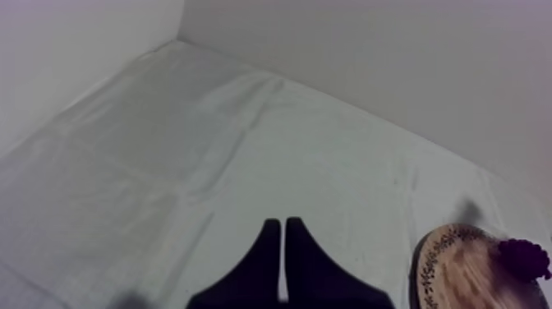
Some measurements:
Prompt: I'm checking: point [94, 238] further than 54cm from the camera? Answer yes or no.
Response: no

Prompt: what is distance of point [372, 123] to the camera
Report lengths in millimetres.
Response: roughly 628mm

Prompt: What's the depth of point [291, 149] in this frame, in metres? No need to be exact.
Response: roughly 0.48m

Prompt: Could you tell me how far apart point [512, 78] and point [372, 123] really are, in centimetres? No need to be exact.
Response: roughly 35cm

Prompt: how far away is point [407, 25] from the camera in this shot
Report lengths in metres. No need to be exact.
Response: roughly 0.55m

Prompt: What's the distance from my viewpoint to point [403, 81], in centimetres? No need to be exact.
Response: roughly 61cm

